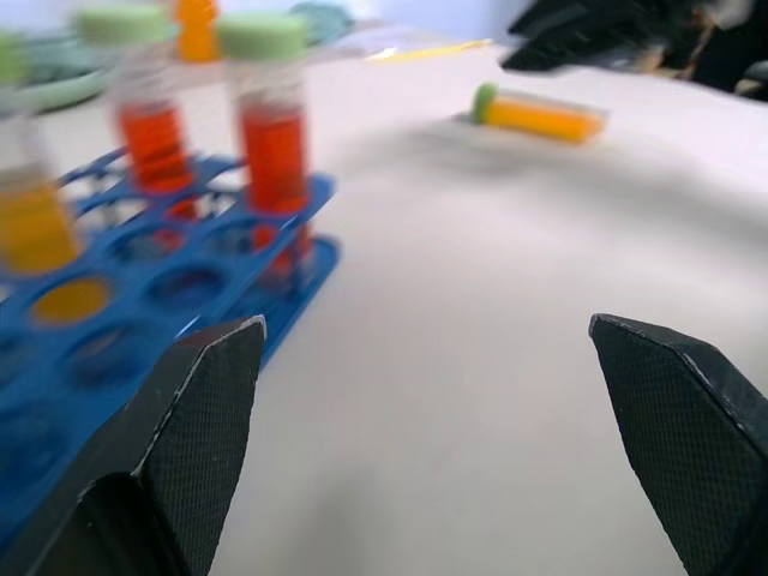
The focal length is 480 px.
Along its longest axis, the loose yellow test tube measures 11.4 centimetres.
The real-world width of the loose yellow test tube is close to 3.2 centimetres.
